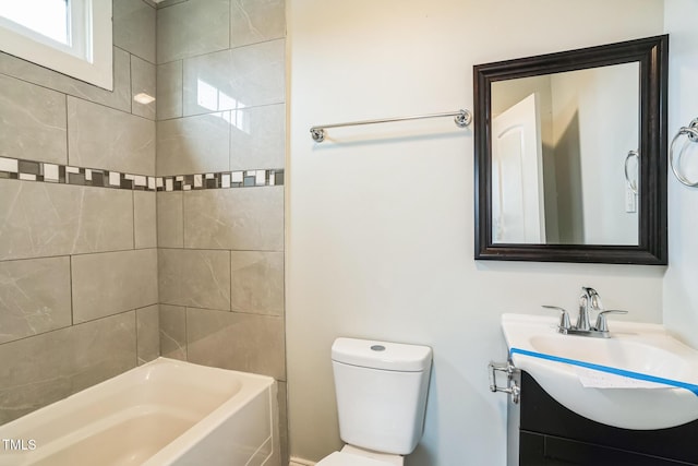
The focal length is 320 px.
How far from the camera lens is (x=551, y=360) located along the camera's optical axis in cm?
92

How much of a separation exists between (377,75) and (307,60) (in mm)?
383

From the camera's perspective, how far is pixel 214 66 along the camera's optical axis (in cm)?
170

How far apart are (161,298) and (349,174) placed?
4.45 ft

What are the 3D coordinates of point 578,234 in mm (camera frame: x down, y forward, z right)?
(4, 1185, 863)

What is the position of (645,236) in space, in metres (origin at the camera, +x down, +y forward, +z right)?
(0.01, 1.10, 1.04)

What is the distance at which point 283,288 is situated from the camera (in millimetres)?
1599

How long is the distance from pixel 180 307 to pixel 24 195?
2.84ft

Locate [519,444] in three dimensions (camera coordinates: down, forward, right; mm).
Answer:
(688, 1024, 555)

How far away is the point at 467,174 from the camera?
52.1 inches

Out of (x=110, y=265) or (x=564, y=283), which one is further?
(x=110, y=265)

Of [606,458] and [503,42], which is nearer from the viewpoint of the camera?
[606,458]

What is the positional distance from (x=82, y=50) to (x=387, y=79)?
1.47m

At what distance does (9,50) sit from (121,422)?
169 cm

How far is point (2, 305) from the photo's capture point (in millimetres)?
1233

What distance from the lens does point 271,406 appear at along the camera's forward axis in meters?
1.57

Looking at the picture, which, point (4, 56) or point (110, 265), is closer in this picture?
point (4, 56)

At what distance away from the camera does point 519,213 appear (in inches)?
49.6

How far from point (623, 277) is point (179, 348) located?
2167 millimetres

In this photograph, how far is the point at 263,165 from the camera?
5.28ft

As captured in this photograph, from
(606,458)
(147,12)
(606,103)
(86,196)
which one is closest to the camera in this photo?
(606,458)

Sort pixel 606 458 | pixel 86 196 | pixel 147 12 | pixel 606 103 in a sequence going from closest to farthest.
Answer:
pixel 606 458
pixel 606 103
pixel 86 196
pixel 147 12

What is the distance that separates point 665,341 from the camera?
104 cm
